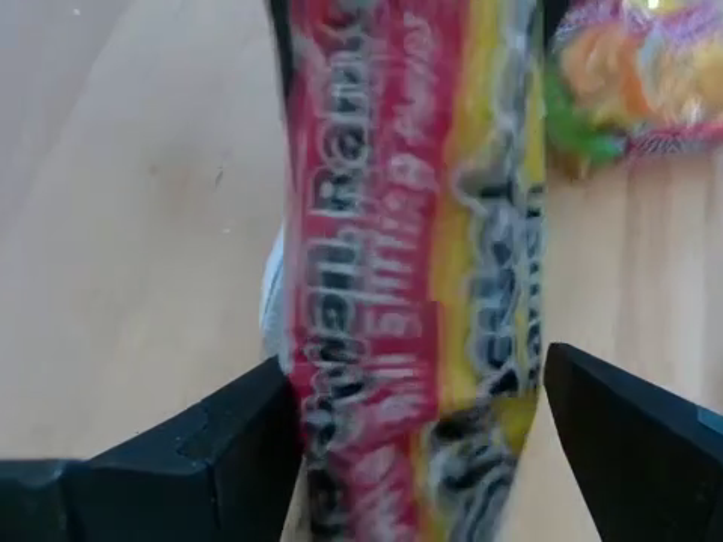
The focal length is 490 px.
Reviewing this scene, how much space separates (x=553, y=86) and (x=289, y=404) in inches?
6.82

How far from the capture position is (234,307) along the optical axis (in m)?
0.179

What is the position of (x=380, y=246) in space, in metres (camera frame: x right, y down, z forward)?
(0.003, -0.004, 0.078)

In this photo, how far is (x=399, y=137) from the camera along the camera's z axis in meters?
0.077

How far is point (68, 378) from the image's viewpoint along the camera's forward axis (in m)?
0.161

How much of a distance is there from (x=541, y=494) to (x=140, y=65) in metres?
0.230

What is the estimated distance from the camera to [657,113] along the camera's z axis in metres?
0.198

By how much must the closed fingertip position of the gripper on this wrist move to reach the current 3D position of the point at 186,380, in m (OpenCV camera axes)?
(-0.075, 0.017, 0.060)

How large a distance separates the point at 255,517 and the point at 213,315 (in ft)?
0.370

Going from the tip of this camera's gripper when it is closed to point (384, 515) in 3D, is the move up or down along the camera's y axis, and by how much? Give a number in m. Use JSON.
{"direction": "down", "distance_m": 0.021}

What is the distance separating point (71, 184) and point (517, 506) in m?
0.203

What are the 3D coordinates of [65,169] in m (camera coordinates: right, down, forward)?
(-0.106, -0.036, 0.179)

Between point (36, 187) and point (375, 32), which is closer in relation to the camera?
point (375, 32)

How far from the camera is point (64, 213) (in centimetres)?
17.5

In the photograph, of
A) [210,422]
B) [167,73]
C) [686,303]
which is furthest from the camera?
[686,303]

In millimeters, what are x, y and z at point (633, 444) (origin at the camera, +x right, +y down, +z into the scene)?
(42, 27, 72)

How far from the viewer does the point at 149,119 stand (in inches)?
7.52

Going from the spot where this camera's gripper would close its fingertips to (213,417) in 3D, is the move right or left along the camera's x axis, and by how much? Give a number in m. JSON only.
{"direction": "left", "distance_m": 0.036}

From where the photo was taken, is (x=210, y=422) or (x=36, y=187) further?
(x=36, y=187)

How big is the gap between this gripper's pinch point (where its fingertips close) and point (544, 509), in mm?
118

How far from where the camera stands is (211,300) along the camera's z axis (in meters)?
0.178

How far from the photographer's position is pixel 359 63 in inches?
2.96

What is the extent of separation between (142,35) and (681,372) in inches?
10.79

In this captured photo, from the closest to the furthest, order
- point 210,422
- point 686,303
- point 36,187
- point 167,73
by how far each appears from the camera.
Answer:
point 210,422, point 36,187, point 167,73, point 686,303

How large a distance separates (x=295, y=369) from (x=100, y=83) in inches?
6.59

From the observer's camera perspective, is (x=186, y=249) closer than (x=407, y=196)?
No

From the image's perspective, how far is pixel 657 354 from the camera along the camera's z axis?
0.702ft
